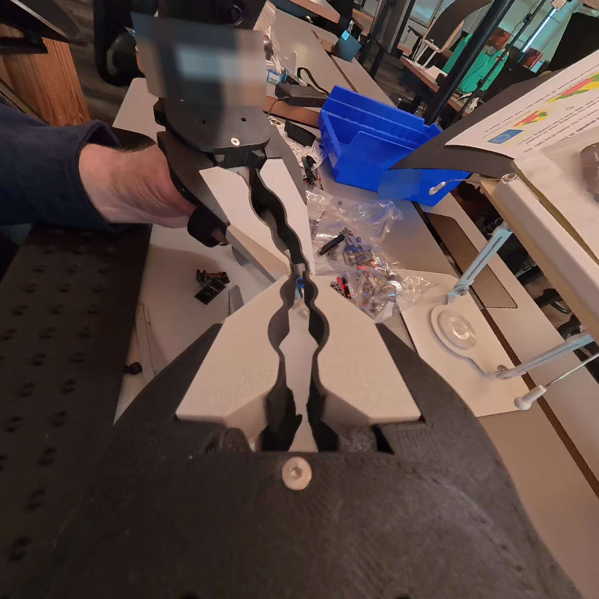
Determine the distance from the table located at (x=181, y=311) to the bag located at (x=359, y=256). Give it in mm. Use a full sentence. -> Taking depth into account, the table located at (x=181, y=311) and the bag located at (x=359, y=256) are 266 millimetres apart.
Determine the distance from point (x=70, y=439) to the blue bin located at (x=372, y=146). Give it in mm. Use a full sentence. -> Taking depth into account, point (x=70, y=439) and the blue bin located at (x=372, y=146) are 545 millimetres apart.
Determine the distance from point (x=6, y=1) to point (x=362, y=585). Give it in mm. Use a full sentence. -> Taking depth into account, point (x=6, y=1) and point (x=362, y=585) are 594 millimetres apart.
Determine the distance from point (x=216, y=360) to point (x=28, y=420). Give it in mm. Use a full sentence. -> Taking depth into account, point (x=216, y=360) and point (x=28, y=420) are 184 millimetres apart.
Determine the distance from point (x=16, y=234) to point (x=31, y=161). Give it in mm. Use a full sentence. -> Taking depth into account, point (x=16, y=234) and point (x=31, y=161) are 96 millimetres apart.
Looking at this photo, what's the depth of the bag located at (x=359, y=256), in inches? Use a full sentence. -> Measured from the camera, the bag located at (x=359, y=256) is 15.5 inches away.
